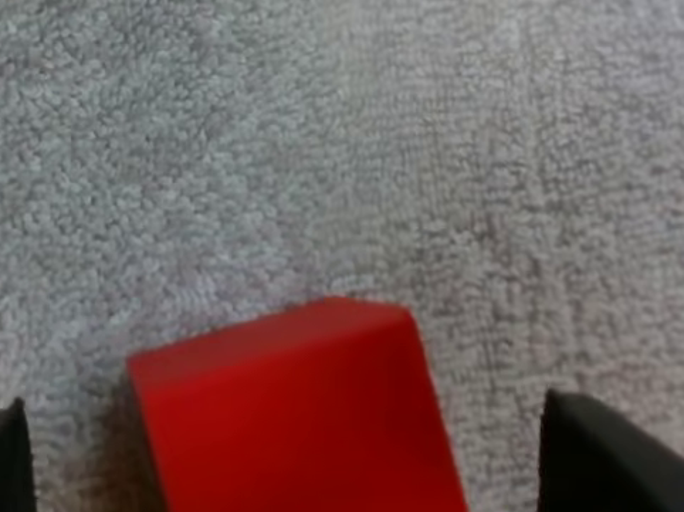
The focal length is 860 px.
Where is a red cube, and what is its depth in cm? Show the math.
Pixel: (294, 424)
Edge pixels: (160, 486), (437, 410)
Apparent span = √((437 − 160)² + (486 − 410)²) = 287 px
Actual span ≈ 4.0 cm
Distance from the camera = focal length × actual span / apparent span = 860 × 4.0 / 287 = 12.0 cm
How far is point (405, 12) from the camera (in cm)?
16.4
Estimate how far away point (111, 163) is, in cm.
15.3
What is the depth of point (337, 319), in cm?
13.2
